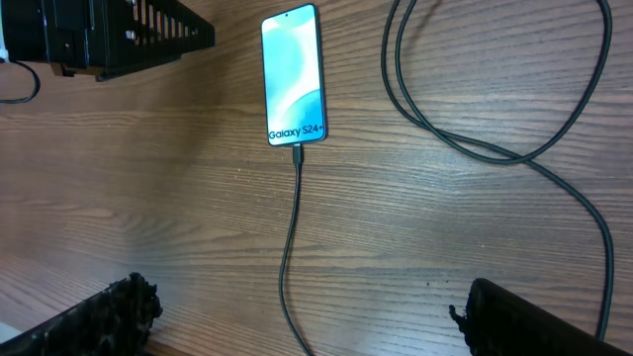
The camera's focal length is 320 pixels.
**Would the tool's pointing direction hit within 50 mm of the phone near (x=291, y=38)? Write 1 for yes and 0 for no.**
0

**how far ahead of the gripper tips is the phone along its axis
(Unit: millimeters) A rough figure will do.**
335 mm

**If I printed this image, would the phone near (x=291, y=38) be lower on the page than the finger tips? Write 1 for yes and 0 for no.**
0

